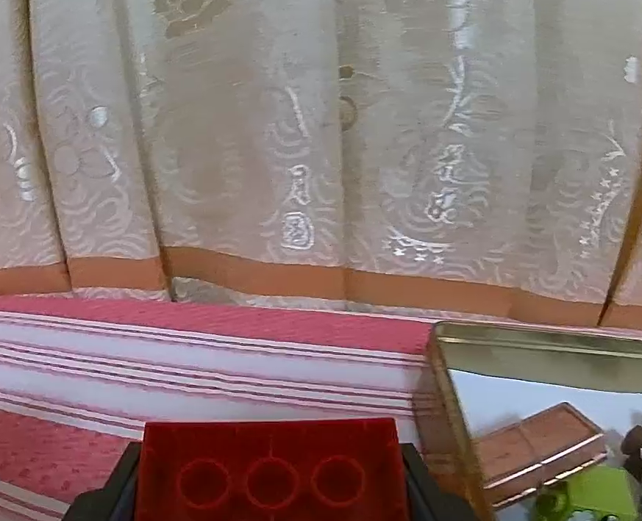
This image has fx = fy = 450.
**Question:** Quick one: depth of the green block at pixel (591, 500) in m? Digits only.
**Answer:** 0.153

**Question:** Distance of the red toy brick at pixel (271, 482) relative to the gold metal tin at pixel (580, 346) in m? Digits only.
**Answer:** 0.272

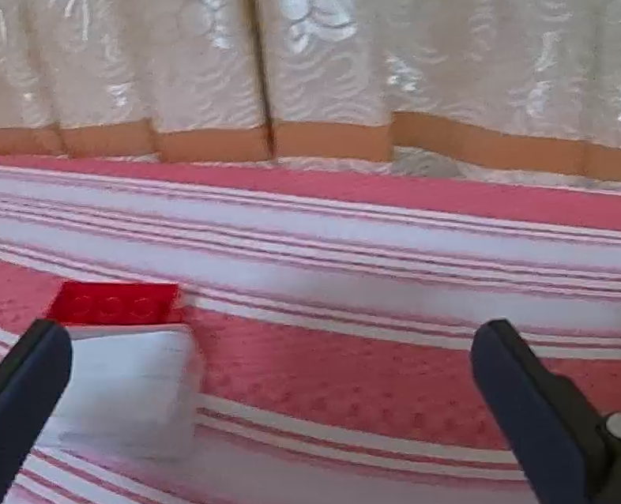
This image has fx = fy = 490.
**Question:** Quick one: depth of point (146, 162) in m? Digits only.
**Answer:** 0.383

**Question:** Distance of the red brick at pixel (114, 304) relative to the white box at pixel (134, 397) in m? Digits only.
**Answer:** 0.062

